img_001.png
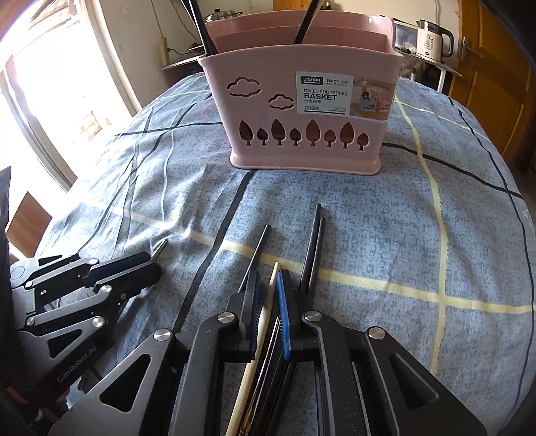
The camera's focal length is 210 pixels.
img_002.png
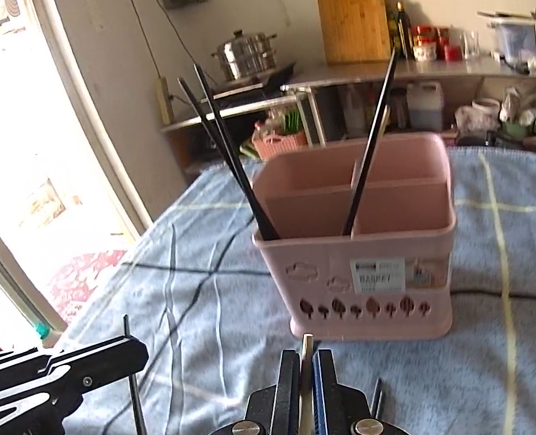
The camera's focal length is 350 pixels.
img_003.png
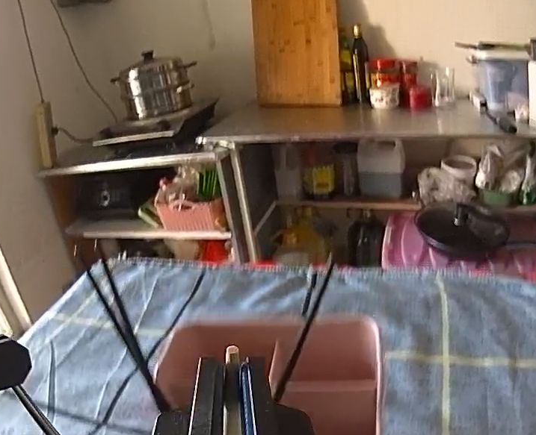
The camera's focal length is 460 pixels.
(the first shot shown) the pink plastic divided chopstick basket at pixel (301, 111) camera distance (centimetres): 13.3
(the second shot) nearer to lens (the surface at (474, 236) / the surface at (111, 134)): surface at (474, 236)
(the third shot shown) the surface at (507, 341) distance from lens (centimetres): 44.1
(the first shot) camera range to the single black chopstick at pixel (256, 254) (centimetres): 13.7
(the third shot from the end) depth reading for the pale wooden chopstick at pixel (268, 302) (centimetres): 11.9
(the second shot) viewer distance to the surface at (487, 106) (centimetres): 123.3
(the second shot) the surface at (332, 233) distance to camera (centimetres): 27.1
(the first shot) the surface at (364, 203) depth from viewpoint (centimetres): 14.6
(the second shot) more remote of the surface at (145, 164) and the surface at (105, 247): surface at (105, 247)
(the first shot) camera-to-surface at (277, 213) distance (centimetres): 15.2
